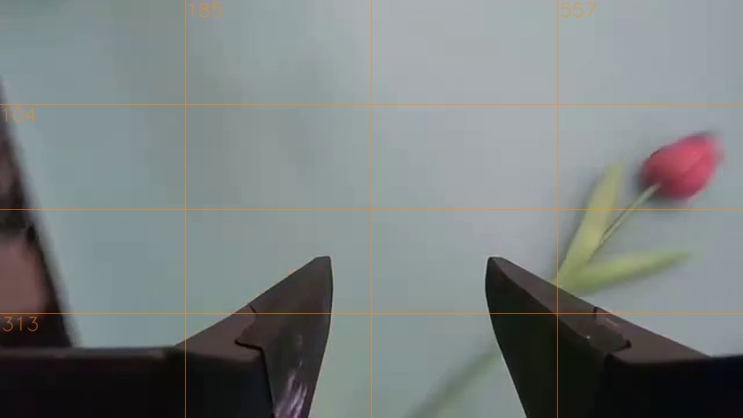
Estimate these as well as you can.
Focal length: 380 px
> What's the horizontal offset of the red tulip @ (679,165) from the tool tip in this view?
0.184m right
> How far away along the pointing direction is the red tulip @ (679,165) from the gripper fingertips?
0.139m
